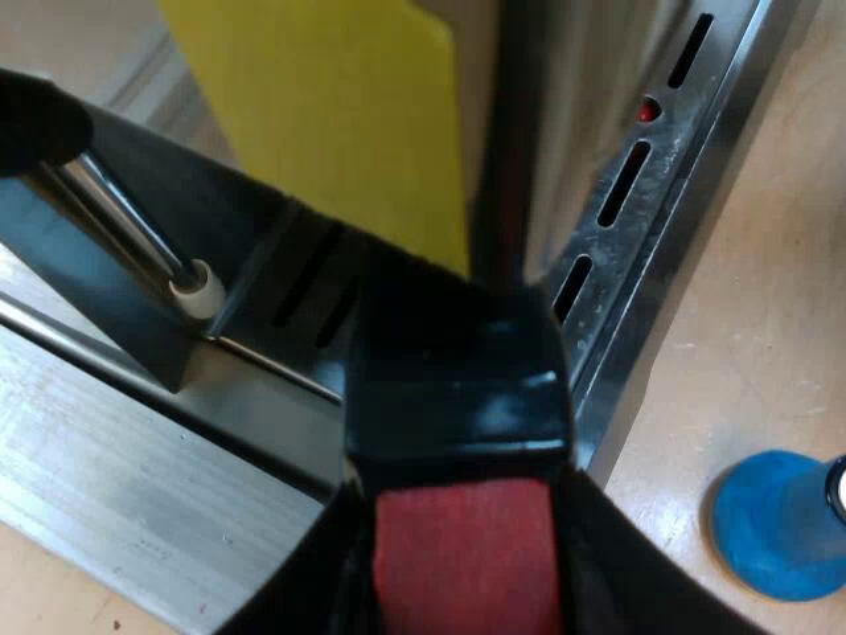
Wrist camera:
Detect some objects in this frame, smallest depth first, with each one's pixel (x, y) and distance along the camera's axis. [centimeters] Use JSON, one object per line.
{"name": "yellow sticky note", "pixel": [348, 109], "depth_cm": 6.3}
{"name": "stainless steel machine", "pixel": [175, 335], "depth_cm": 24.5}
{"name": "blue plastic object", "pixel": [779, 520], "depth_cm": 26.0}

